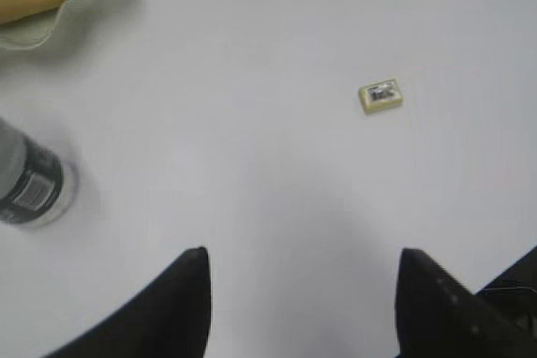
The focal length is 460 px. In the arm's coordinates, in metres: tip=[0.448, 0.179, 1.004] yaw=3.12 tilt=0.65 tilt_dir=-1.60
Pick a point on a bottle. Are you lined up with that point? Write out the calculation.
Bottle: pixel (33, 182)
Going straight down, the gripper lands at: (294, 291)
Offset right in the picture ≈ -0.169 m
Offset up in the picture ≈ 0.066 m
Picture right, in the arm's axes = (cos(yaw), sin(yaw)) = (cos(3.12), sin(3.12)) = (-1.000, 0.022)
Picture up, in the arm's axes = (-sin(yaw), cos(yaw)) = (-0.022, -1.000)
Move = offset right · picture right + offset up · picture up = -0.169 · (-1.000, 0.022) + 0.066 · (-0.022, -1.000) = (0.168, -0.070) m
Goal = tip + move = (0.448, 0.179) + (0.168, -0.070) = (0.616, 0.109) m
Distance to move = √(0.168² + (-0.070)²) = 0.182 m
Lined up (within 0.02 m)? 0.182 ≥ 0.02, so no
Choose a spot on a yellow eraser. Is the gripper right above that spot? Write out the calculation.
Yellow eraser: pixel (380, 96)
Going straight down, the gripper lands at: (294, 291)
Offset right in the picture ≈ 0.069 m
Offset up in the picture ≈ 0.155 m
Picture right, in the arm's axes = (cos(yaw), sin(yaw)) = (cos(3.12), sin(3.12)) = (-1.000, 0.022)
Picture up, in the arm's axes = (-sin(yaw), cos(yaw)) = (-0.022, -1.000)
Move = offset right · picture right + offset up · picture up = 0.069 · (-1.000, 0.022) + 0.155 · (-0.022, -1.000) = (-0.072, -0.153) m
Goal = tip + move = (0.448, 0.179) + (-0.072, -0.153) = (0.376, 0.026) m
Distance to move = √((-0.072)² + (-0.153)²) = 0.169 m
Lined up (within 0.02 m)? 0.169 ≥ 0.02, so no
